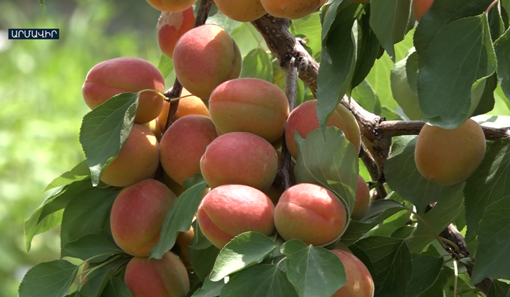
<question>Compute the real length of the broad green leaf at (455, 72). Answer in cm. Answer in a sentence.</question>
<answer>It comes to about 6.2 centimetres.</answer>
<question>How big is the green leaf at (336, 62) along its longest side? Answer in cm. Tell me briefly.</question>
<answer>7.2 centimetres end to end.</answer>
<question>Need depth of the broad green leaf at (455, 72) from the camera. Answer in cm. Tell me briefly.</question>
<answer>50.3 centimetres or so.</answer>
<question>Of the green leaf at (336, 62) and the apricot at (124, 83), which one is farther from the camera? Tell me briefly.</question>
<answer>The apricot, by depth.</answer>
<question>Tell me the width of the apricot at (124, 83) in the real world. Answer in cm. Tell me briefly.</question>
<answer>Roughly 4.6 centimetres.</answer>
